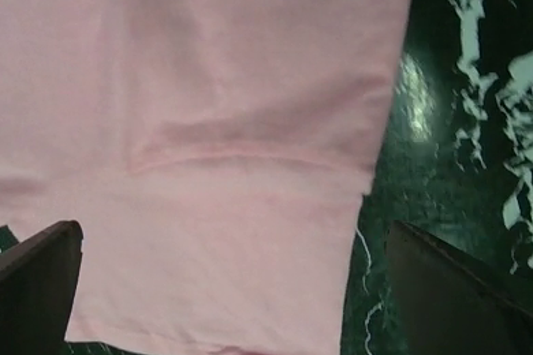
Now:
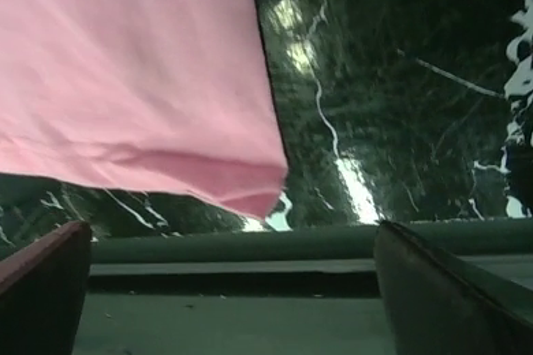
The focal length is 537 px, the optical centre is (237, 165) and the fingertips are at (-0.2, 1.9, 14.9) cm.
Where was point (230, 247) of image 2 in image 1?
out of view
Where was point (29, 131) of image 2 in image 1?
[167, 332]
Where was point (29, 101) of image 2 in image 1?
[175, 316]
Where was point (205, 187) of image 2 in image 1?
out of view
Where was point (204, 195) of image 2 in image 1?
out of view
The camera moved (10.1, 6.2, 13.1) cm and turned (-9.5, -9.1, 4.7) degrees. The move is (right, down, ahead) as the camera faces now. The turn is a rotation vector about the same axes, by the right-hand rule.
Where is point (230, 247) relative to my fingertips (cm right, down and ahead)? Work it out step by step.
Same point in image 1: out of view, so can't triangulate
Depth ≈ 23.5 cm
Right of the camera = (x - centre x) · depth / focal length = (230 - 237) · 23.5 / 537 = -0.3 cm
Down from the camera = (y - centre y) · depth / focal length = (247 - 165) · 23.5 / 537 = 3.6 cm
Offset = (right, down, depth) - fingertips = (-0.3, 3.6, 23.5) - (-0.2, 1.9, 14.9) = (-0.1, 1.7, 8.6) cm
Is that point where the fingertips would close? no
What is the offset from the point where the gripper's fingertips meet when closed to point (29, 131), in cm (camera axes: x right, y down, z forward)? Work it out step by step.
Same point in image 1: (167, 332)
Lens distortion: small
Corrected for the turn = (167, 332) rotated by (9.5, 9.1, -4.7) degrees = (264, 239)
Shift in x = 264 - 29 = 235 px
Pixels from centre = 264 - 237 = 27 px
Depth = (focal length · move right - pixels from centre · move ahead) / shift = (537 · 10.1 - 27 · 13.1) / 235 = (5423.7 - 353.7) / 235 = 5070 / 235 = 21.6 cm
Right of the camera = (x - centre x) · depth / focal length = (29 - 237) · 21.6 / 537 = -8.4 cm
Down from the camera = (y - centre y) · depth / focal length = (131 - 165) · 21.6 / 537 = -1.4 cm
Offset = (right, down, depth) - fingertips = (-8.4, -1.4, 21.6) - (-0.2, 1.9, 14.9) = (-8.2, -3.3, 6.7) cm
Is that point where the fingertips would close? no
